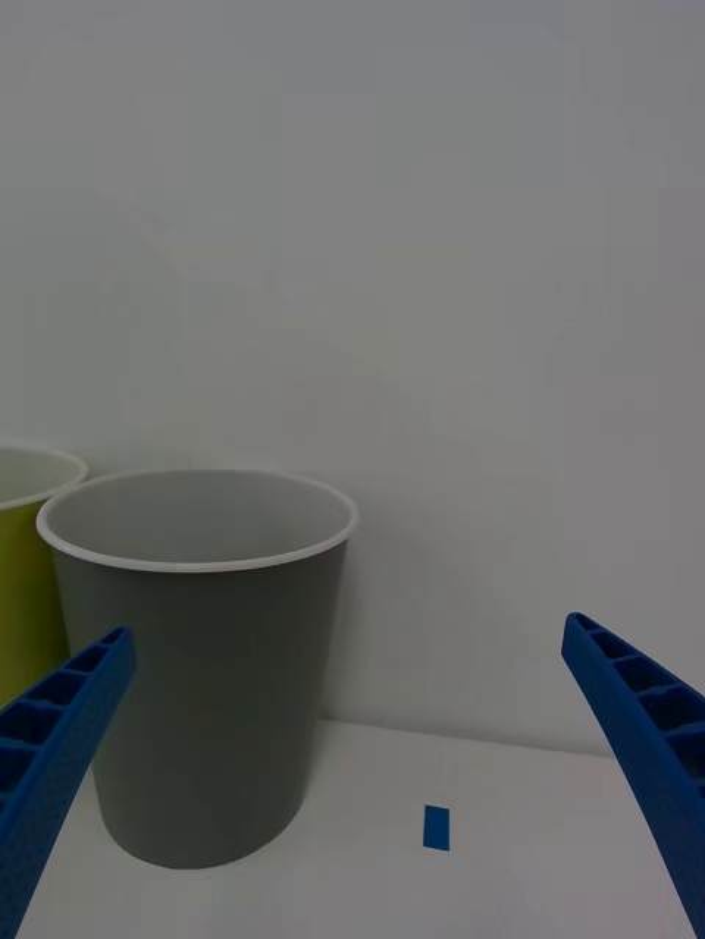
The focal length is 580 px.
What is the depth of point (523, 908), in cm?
36.7
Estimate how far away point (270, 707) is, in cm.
35.9
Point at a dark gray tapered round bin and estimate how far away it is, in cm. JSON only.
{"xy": [231, 608], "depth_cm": 31.5}
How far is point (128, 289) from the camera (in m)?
0.460
